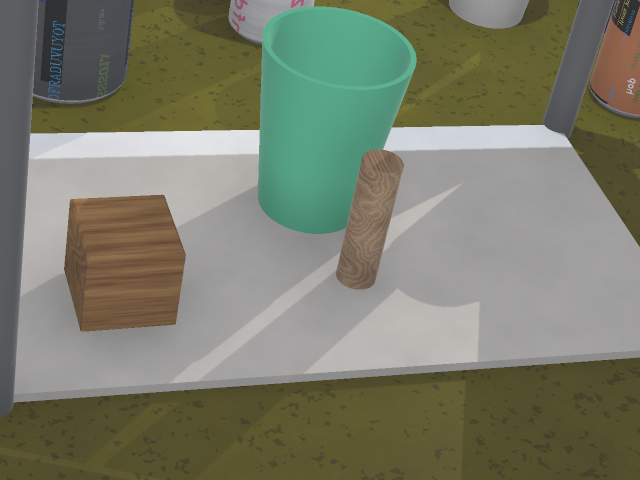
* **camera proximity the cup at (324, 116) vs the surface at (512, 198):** The cup at (324, 116).
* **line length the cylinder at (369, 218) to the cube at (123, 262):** 0.129 m.
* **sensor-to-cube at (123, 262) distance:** 0.708 m.
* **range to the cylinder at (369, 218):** 0.761 m.
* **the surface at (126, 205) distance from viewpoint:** 0.736 m.
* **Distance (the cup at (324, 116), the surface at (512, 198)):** 0.164 m.
